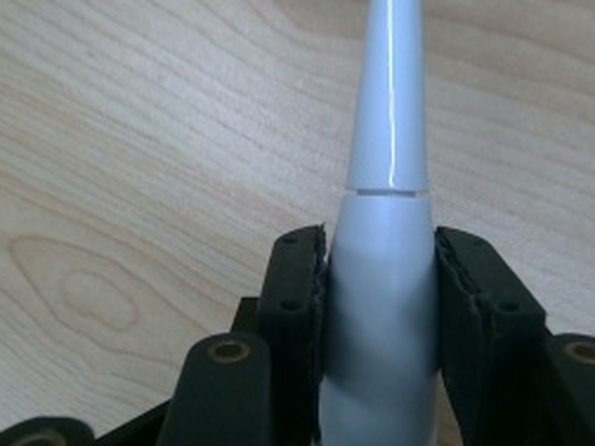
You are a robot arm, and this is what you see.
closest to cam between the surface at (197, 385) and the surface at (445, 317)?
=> the surface at (197, 385)
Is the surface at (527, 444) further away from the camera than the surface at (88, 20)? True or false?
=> false
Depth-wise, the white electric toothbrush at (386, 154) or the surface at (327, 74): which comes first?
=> the white electric toothbrush at (386, 154)
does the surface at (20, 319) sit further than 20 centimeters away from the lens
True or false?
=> false
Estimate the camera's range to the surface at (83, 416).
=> about 14.2 centimeters
